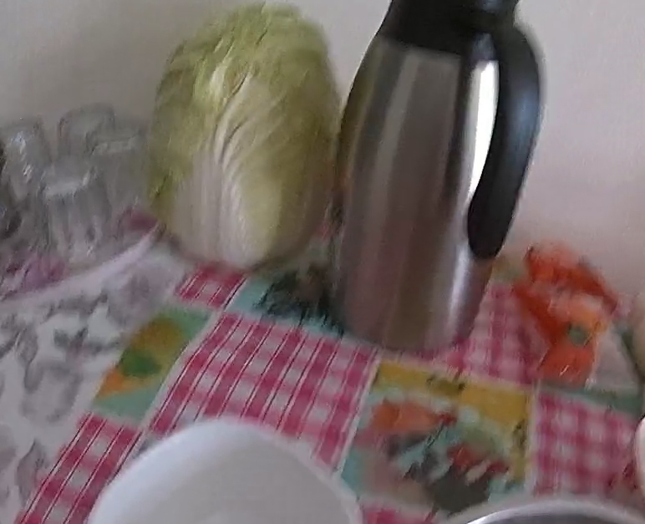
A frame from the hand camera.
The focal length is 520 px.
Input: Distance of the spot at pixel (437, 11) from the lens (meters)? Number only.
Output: 0.262
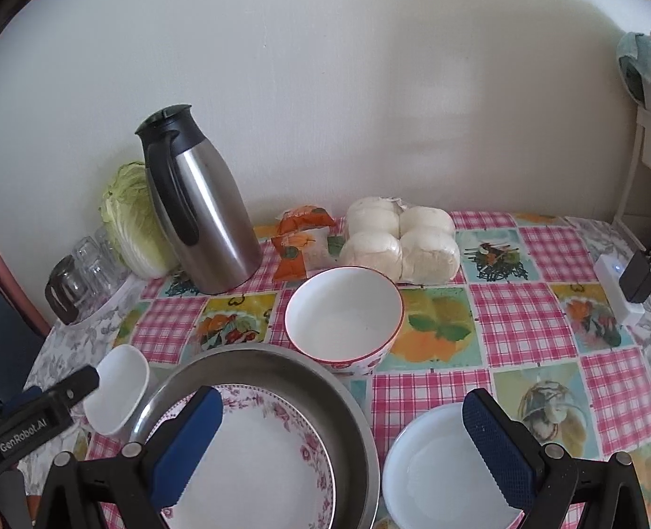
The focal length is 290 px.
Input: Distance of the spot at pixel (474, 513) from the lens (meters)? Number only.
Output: 0.130
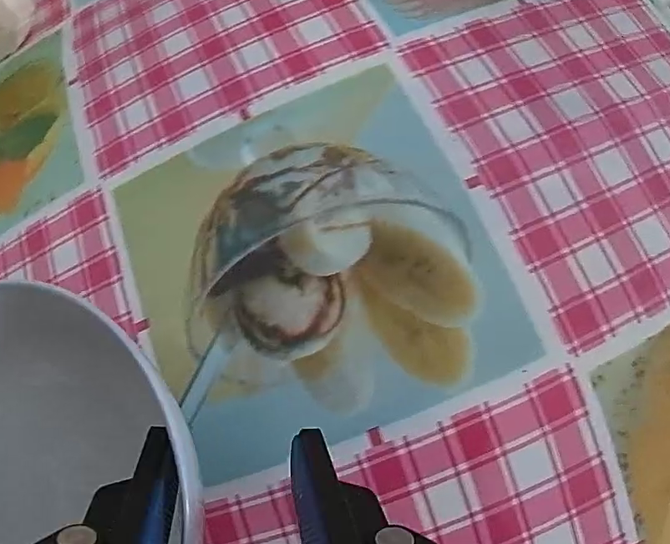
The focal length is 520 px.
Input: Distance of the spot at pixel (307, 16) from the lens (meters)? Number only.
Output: 0.192
